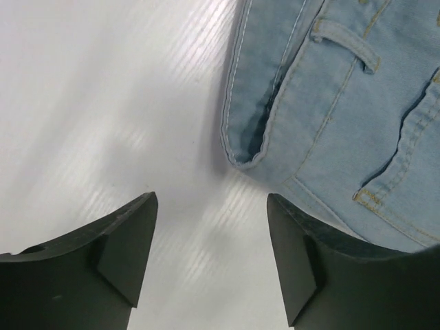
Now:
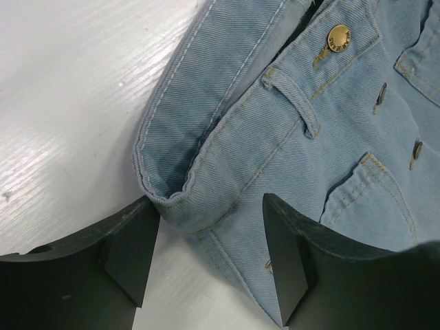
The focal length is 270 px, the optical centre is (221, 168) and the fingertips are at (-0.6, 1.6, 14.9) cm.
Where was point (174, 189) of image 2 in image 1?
[254, 152]
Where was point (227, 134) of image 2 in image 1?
[290, 94]
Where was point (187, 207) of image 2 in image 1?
[268, 162]
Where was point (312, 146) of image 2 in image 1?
[374, 80]
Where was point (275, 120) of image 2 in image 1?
[331, 68]
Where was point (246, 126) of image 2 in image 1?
[306, 82]
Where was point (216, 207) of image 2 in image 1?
[294, 158]
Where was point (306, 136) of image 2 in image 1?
[366, 73]
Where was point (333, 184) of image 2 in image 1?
[406, 109]
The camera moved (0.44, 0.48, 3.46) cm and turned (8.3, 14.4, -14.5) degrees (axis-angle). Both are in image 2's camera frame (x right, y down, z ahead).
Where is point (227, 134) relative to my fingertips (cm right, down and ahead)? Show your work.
Match in image 1: (290, 94)
Lens distortion: small, but the parallax is too slight for a reliable depth
Depth ≈ 15.6 cm
Right of the camera = (x - centre x) * depth / focal length = (227 - 221) * 15.6 / 270 = 0.3 cm
Down from the camera = (y - centre y) * depth / focal length = (134 - 168) * 15.6 / 270 = -2.0 cm
From the fingertips = (right, down, depth) - fingertips = (0.3, -2.0, 15.6) - (-0.6, 1.6, 14.9) = (0.9, -3.6, 0.7) cm
Between the fingers? no
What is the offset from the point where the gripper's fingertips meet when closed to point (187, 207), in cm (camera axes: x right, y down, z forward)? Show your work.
Match in image 1: (268, 162)
Lens distortion: small
With the camera's turn undone = (268, 162) rotated by (-8.3, -14.4, 14.5) degrees = (195, 204)
Disparity in x = 195 - 187 = 8 px, too small to triangulate
Depth ≈ 13.6 cm
Right of the camera = (x - centre x) * depth / focal length = (187 - 221) * 13.6 / 270 = -1.7 cm
Down from the camera = (y - centre y) * depth / focal length = (207 - 168) * 13.6 / 270 = 2.0 cm
From the fingertips = (right, down, depth) - fingertips = (-1.7, 2.0, 13.6) - (-0.6, 1.6, 14.9) = (-1.1, 0.4, -1.3) cm
Between the fingers? yes
